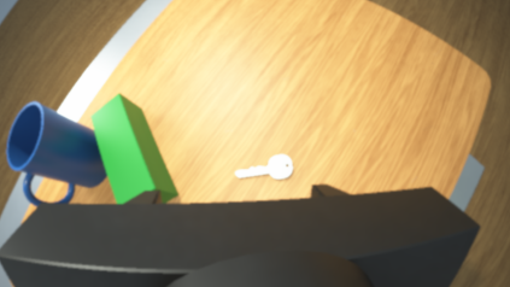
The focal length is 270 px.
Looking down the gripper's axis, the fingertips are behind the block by 11.7 centimeters.
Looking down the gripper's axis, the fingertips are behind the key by 10.5 centimeters.
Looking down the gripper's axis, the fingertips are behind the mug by 10.3 centimeters.
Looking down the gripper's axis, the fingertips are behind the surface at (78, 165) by 13.0 centimeters.
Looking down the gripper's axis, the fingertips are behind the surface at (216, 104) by 17.1 centimeters.
